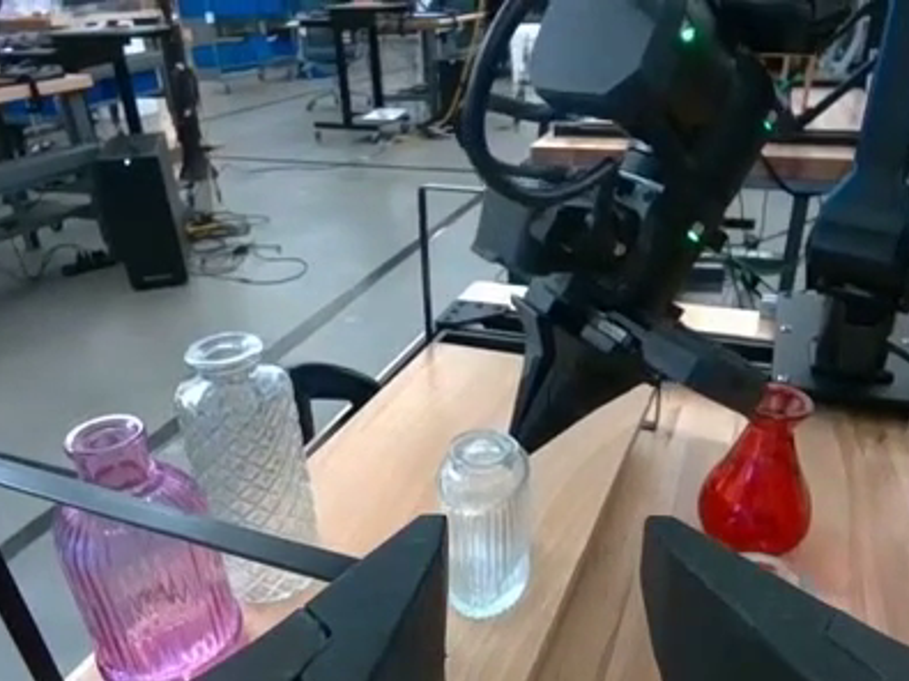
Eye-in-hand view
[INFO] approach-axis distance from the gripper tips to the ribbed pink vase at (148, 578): 6 inches
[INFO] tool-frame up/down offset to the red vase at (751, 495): down 6 inches
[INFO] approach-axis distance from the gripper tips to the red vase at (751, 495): 12 inches
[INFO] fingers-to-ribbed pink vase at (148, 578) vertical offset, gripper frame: down 4 inches
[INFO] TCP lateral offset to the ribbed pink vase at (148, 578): left 6 inches
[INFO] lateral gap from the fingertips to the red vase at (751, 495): right 6 inches
